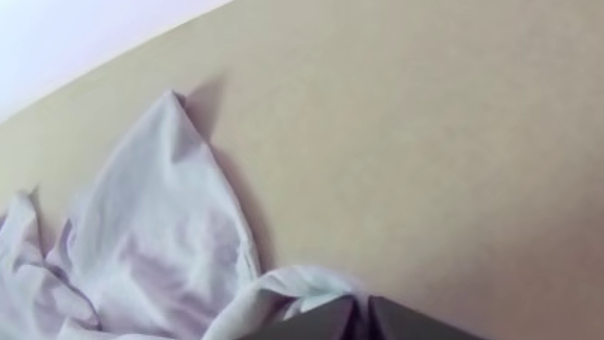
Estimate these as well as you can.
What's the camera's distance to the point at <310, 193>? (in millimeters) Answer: Maybe 311 mm.
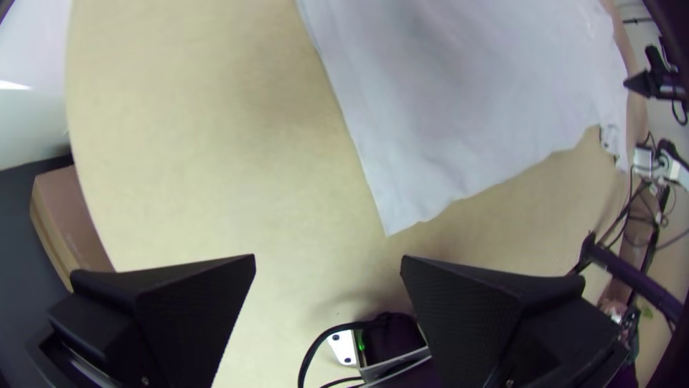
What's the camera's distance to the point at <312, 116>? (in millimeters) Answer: Maybe 167 mm.
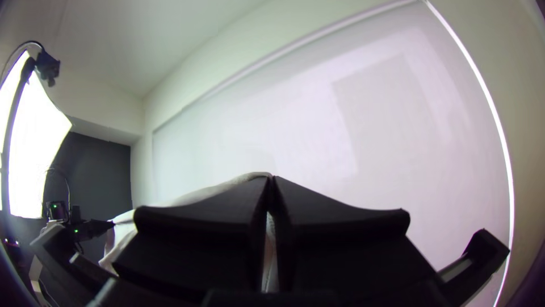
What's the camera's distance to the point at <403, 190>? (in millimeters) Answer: Maybe 481 mm.
